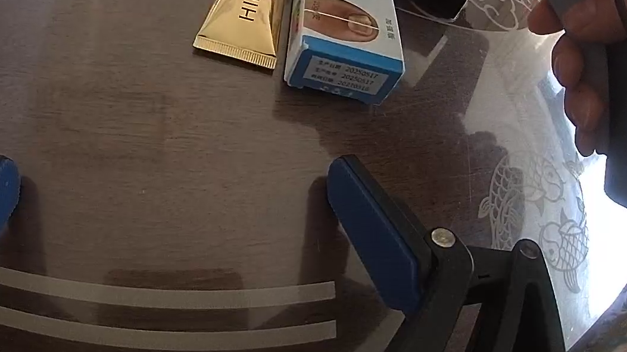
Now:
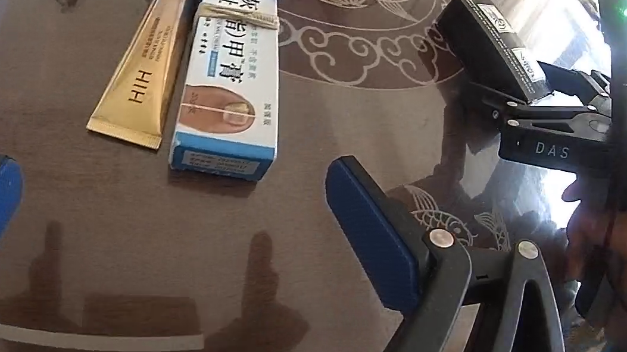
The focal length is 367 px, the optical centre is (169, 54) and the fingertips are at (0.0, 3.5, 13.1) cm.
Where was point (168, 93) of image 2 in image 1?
[278, 13]
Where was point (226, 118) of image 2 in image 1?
[351, 27]
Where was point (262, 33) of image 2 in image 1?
out of view
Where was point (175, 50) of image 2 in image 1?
out of view
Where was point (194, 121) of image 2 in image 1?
[320, 26]
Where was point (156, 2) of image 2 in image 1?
out of view
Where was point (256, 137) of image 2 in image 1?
[383, 48]
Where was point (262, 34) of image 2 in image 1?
out of view
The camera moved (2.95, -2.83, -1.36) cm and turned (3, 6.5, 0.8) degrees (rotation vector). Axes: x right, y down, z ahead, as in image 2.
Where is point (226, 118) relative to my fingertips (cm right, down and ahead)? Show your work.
In image 1: (351, 27)
Lens distortion: too large to triangulate
Estimated depth: about 14.3 cm
Right of the camera = (x - centre x) * depth / focal length = (226 - 169) * 14.3 / 367 = 2.2 cm
Down from the camera = (y - centre y) * depth / focal length = (118 - 54) * 14.3 / 367 = 2.5 cm
From the fingertips = (right, down, depth) - fingertips = (2.2, 2.5, 14.3) - (0.0, 3.5, 13.1) = (2.2, -1.0, 1.2) cm
Would the fingertips close on that exact spot? maybe
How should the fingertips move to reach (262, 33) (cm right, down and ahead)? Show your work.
In image 1: out of view, so can't triangulate
Estimated depth: about 17.7 cm
Right of the camera = (x - centre x) * depth / focal length = (262 - 169) * 17.7 / 367 = 4.5 cm
Down from the camera = (y - centre y) * depth / focal length = (33 - 54) * 17.7 / 367 = -1.0 cm
From the fingertips = (right, down, depth) - fingertips = (4.5, -1.0, 17.7) - (0.0, 3.5, 13.1) = (4.5, -4.5, 4.6) cm
Would the fingertips close on that exact spot? no
